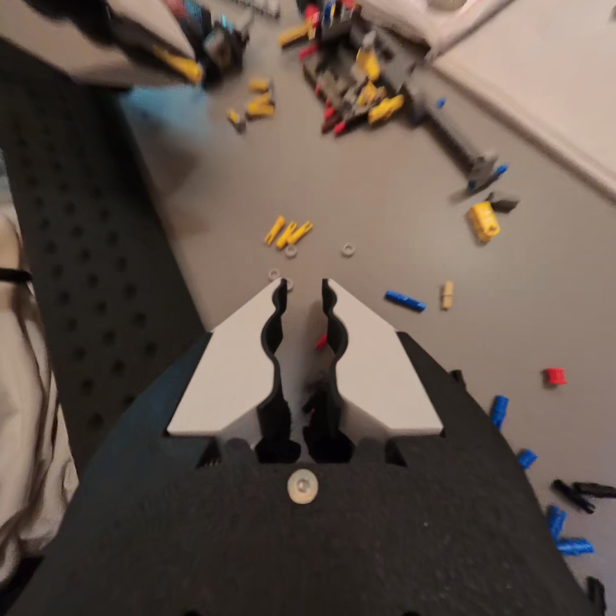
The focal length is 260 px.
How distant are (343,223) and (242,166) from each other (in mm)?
93

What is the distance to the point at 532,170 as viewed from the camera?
0.163m

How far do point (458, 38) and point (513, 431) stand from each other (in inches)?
10.26

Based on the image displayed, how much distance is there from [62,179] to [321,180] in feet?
0.644

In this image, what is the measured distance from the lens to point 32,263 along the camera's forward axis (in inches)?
7.29

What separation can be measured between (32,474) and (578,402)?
0.387 metres

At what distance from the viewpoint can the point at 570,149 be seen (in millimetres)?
159

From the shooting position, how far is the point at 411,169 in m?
0.177

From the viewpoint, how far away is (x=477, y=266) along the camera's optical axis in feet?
0.516

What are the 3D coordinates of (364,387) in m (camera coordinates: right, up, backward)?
(0.016, -0.023, -0.074)

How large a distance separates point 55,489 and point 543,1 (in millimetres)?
543

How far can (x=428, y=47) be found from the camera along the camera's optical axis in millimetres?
194

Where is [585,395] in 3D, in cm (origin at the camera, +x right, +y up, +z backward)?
(14.6, -4.6, -13.6)

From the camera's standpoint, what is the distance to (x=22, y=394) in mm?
206

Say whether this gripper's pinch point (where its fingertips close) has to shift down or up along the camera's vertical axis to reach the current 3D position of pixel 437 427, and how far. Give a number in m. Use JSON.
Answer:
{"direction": "down", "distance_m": 0.045}

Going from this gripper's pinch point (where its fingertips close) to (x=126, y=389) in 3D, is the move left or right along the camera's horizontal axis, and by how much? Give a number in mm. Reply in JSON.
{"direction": "left", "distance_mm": 108}

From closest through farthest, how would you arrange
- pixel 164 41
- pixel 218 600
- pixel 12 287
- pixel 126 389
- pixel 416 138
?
pixel 218 600
pixel 164 41
pixel 126 389
pixel 416 138
pixel 12 287

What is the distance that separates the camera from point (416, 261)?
164 millimetres

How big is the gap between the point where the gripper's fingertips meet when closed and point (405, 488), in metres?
0.116

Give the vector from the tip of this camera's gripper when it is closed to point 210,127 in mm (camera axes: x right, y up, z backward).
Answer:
(-79, 133, -60)

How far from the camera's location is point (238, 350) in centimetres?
8.7

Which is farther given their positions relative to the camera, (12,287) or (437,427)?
(12,287)

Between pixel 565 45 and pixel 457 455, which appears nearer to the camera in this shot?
pixel 457 455

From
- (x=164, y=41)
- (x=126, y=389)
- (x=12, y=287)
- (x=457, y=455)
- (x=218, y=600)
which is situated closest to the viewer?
(x=218, y=600)

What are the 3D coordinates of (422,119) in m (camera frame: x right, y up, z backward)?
(0.079, 0.130, -0.179)

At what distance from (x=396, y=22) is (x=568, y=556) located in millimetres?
343

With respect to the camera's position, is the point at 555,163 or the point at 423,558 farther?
the point at 555,163
